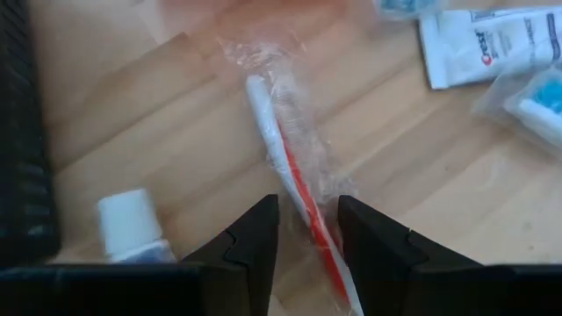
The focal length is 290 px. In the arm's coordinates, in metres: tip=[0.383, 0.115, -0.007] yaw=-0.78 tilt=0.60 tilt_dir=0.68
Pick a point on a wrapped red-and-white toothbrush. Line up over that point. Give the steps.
Wrapped red-and-white toothbrush: at (294, 188)
Spot straight below the gripper: (309, 210)
Error right in the image ≈ -0.006 m
Error up in the image ≈ 0.008 m
Image right, in the arm's axes = (cos(yaw), sin(yaw)) = (cos(-0.78), sin(-0.78)) = (0.711, -0.703)
Image up, in the arm's axes = (-sin(yaw), cos(yaw)) = (0.703, 0.711)
Move = error right × image right + error up × image up = -0.006 × (0.711, -0.703) + 0.008 × (0.703, 0.711) = (0.001, 0.010) m
Goal = tip + move = (0.383, 0.115) + (0.001, 0.010) = (0.384, 0.125) m
Length of the move = √(0.001² + 0.010²) = 0.010 m
Lined up before moving (within 0.02 m)? 0.010 < 0.02, so yes
